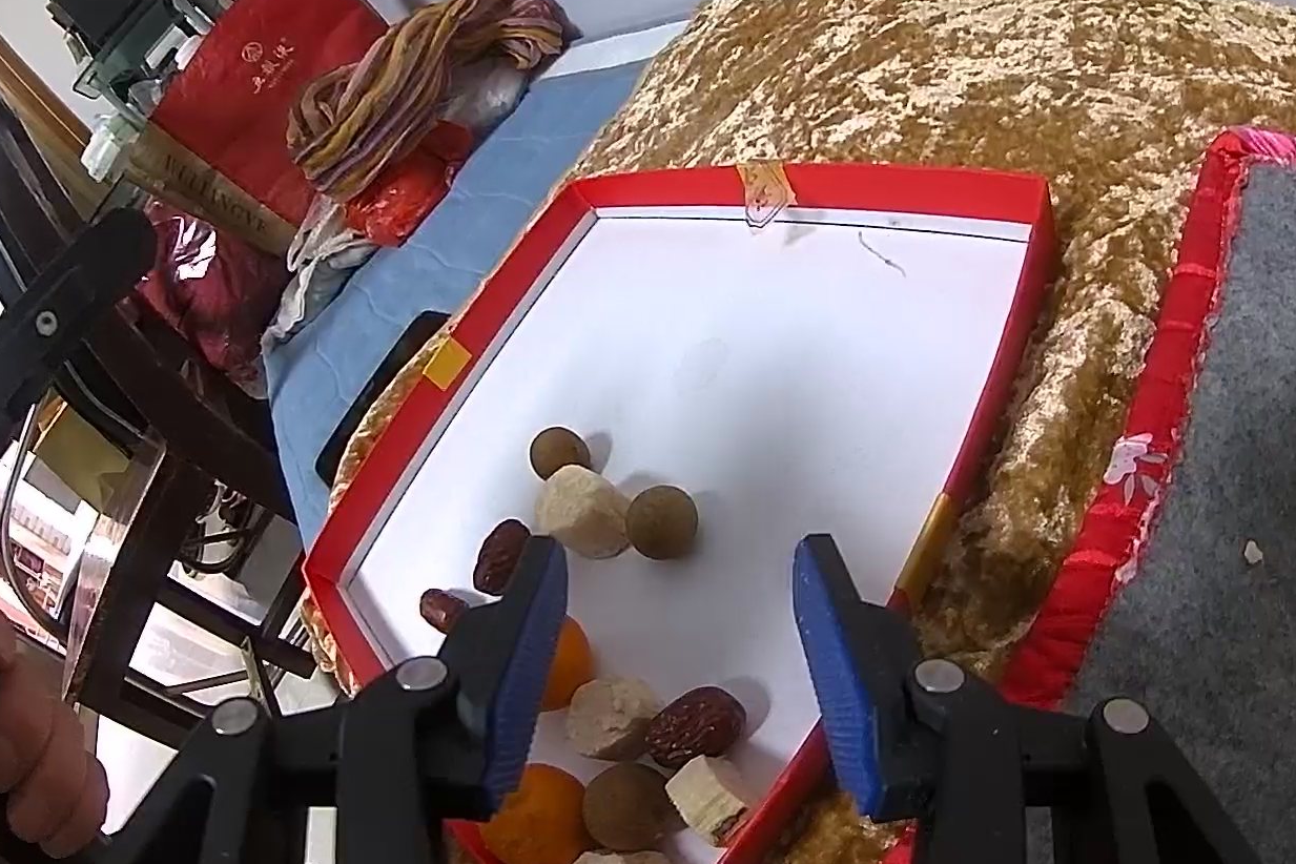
width of the small round brown fruit near column 662, row 521? Use cm. Tell me briefly. 2.2 centimeters wide.
Does the red-rimmed white tray near column 820, row 369 or the orange near column 534, row 835 sit farther from the camera? Tell me briefly. The red-rimmed white tray, it's more distant.
What's the distance between the red-rimmed white tray near column 820, row 369 and the orange near column 534, row 835? Use cm. Tell me briefly. They're about 16.9 centimeters apart.
